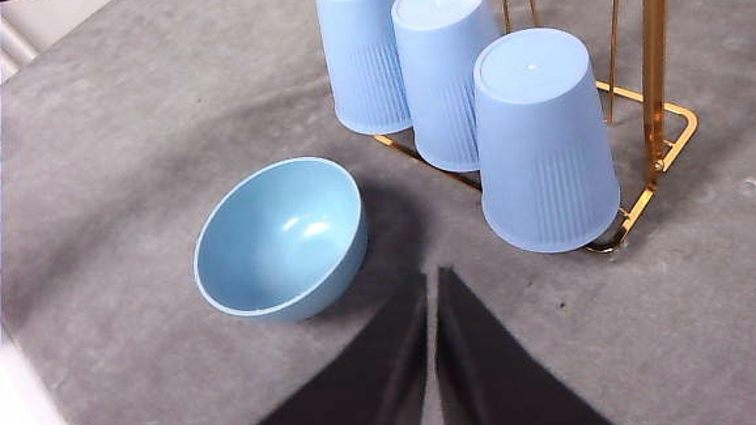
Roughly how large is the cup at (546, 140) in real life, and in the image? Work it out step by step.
True size ≈ 12.0 cm
Endpoints: (538, 29), (555, 251)
Apparent size = √((555 - 538)² + (251 - 29)²) = 223 px
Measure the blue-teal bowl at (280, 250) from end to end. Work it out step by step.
True size ≈ 11.6 cm
Endpoints: (201, 231), (367, 244)
Apparent size = √((367 - 201)² + (244 - 231)²) = 167 px
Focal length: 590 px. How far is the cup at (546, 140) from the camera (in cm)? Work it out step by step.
Distance from the camera = focal length · true size / apparent size = 590 · 12.0 / 223 = 31.7 cm
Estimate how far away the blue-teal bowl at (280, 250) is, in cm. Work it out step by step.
Distance from the camera = focal length · true size / apparent size = 590 · 11.6 / 167 = 41.0 cm
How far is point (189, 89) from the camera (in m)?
0.633
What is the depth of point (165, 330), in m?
0.438
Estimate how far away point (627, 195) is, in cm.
39.2
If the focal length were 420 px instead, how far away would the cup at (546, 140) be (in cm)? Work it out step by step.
Distance from the camera = focal length · true size / apparent size = 420 · 12.0 / 223 = 22.6 cm
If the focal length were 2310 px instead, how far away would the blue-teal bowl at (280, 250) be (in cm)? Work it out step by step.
Distance from the camera = focal length · true size / apparent size = 2310 · 11.6 / 167 = 160.5 cm
